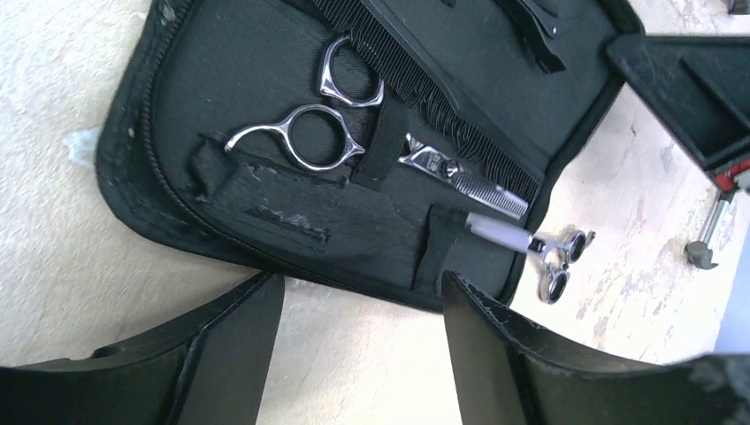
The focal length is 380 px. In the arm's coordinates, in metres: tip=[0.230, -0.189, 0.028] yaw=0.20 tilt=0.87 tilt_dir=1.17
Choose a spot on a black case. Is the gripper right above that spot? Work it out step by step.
Black case: at (222, 71)
Going straight down, the gripper lands at: (341, 268)
Offset right in the image ~ -0.044 m
Offset up in the image ~ 0.074 m
Image right, in the arm's axes = (cos(yaw), sin(yaw)) = (cos(0.20), sin(0.20)) = (0.980, 0.199)
Image up, in the arm's axes = (-sin(yaw), cos(yaw)) = (-0.199, 0.980)
Move = offset right * image right + offset up * image up = -0.044 * (0.980, 0.199) + 0.074 * (-0.199, 0.980) = (-0.058, 0.064) m
Goal = tip + move = (0.230, -0.189) + (-0.058, 0.064) = (0.172, -0.125) m
Length of the move = sqrt((-0.058)**2 + 0.064**2) = 0.086 m
Lined up (within 0.02 m)? 0.086 >= 0.02, so no
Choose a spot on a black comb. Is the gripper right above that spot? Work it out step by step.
Black comb: at (363, 18)
Going straight down, the gripper lands at: (341, 268)
Offset right in the image ~ 0.006 m
Offset up in the image ~ 0.098 m
Image right, in the arm's axes = (cos(yaw), sin(yaw)) = (cos(0.20), sin(0.20)) = (0.980, 0.199)
Image up, in the arm's axes = (-sin(yaw), cos(yaw)) = (-0.199, 0.980)
Move = offset right * image right + offset up * image up = 0.006 * (0.980, 0.199) + 0.098 * (-0.199, 0.980) = (-0.014, 0.097) m
Goal = tip + move = (0.230, -0.189) + (-0.014, 0.097) = (0.216, -0.092) m
Length of the move = sqrt((-0.014)**2 + 0.097**2) = 0.098 m
Lined up (within 0.02 m)? 0.098 >= 0.02, so no
